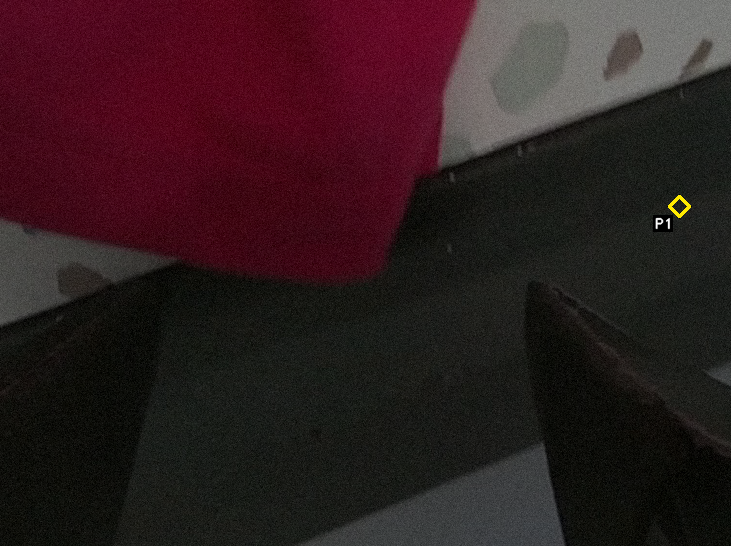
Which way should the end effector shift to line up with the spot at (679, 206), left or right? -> For the spot at (679, 206), it's right.
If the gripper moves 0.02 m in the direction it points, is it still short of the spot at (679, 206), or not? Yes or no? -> yes
